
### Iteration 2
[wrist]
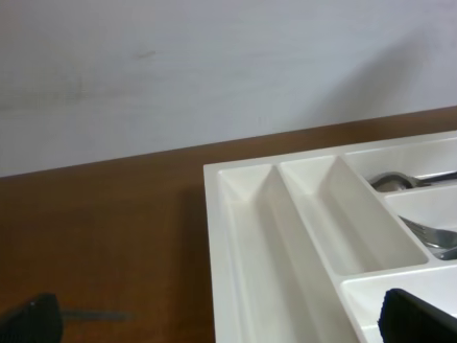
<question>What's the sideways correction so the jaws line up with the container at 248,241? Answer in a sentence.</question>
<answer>Laterally, the container at 248,241 lies away from the gripper tips by 2.8 centimeters right.</answer>

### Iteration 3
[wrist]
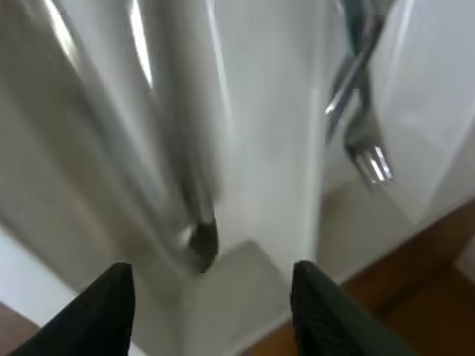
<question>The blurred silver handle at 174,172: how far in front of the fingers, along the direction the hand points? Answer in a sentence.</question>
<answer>Depth-wise, along the approach, the blurred silver handle at 174,172 lies in front of the fingers by 8.8 centimeters.</answer>
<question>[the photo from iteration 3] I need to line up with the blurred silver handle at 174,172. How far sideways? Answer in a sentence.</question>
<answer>To be in line with the blurred silver handle at 174,172, the fingertips should slide 1.9 centimeters left.</answer>

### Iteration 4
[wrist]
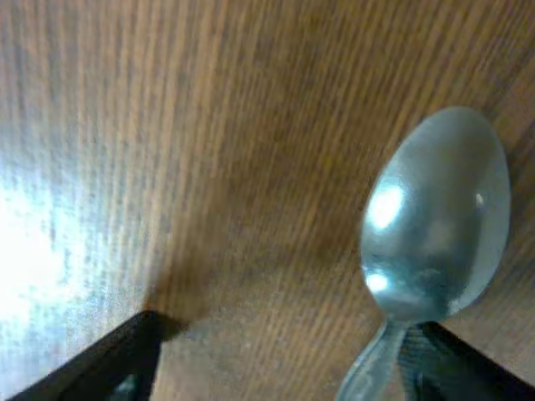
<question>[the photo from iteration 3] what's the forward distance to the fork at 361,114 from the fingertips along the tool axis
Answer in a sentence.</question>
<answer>The approach depth from the fingertips to the fork at 361,114 is about 14.3 centimeters.</answer>
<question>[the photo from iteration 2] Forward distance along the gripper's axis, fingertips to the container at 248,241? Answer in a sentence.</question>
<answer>Only counting the approach direction, the container at 248,241 is forward of the fingertip plane by 24.1 centimeters.</answer>
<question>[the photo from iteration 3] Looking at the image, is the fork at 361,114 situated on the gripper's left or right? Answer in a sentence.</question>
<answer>Relative to my fingers, the fork at 361,114 is on my right.</answer>
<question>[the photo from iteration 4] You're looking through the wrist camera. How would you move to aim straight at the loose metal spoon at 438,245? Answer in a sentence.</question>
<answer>Centering the claw on the loose metal spoon at 438,245 means moving it 3.5 centimeters right and 3.0 centimeters up.</answer>
